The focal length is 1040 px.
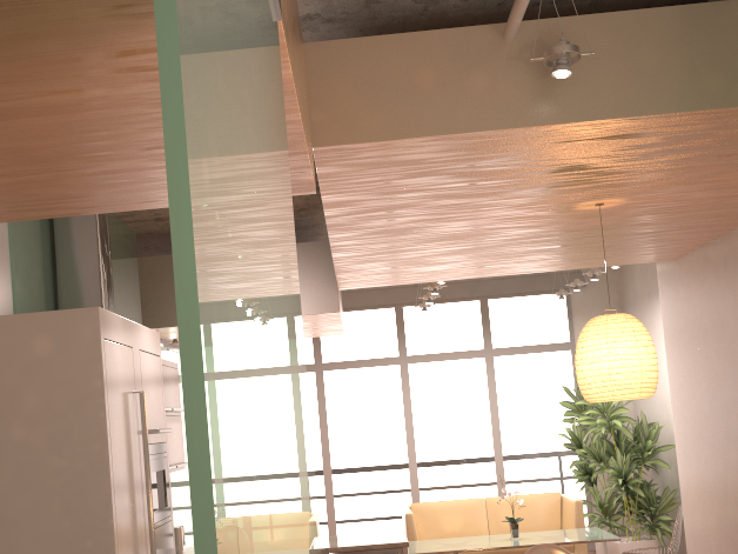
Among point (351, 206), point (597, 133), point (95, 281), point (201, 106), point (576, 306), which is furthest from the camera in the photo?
point (576, 306)

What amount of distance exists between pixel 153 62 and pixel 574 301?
10.6 meters

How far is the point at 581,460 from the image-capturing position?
1150cm

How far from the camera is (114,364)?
13.2 ft

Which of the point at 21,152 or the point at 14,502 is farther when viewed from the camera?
the point at 14,502

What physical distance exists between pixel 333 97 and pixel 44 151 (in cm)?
128

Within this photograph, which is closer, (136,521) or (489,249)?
(136,521)

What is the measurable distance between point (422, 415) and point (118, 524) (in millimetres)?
8726

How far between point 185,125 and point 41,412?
3.39m

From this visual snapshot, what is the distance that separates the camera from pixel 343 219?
532 cm

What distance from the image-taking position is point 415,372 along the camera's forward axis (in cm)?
1244

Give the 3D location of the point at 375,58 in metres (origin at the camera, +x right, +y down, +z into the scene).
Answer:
(0.02, -0.81, 3.95)

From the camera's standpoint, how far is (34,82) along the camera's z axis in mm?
2428

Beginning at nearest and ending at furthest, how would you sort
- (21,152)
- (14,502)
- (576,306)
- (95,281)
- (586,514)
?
(21,152) < (14,502) < (95,281) < (586,514) < (576,306)

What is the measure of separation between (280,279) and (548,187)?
3736 mm

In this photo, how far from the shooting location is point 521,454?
12309 millimetres

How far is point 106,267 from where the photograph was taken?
19.1 ft

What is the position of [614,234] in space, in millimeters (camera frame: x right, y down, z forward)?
(1526, -258, 6627)

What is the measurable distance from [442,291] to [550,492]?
106 inches

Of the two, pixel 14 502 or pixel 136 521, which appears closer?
pixel 14 502

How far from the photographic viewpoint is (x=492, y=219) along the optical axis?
5.71 meters

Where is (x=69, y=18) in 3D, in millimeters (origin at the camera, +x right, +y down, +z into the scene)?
(-600, -517, 2089)

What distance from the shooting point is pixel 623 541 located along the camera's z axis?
10.9 meters
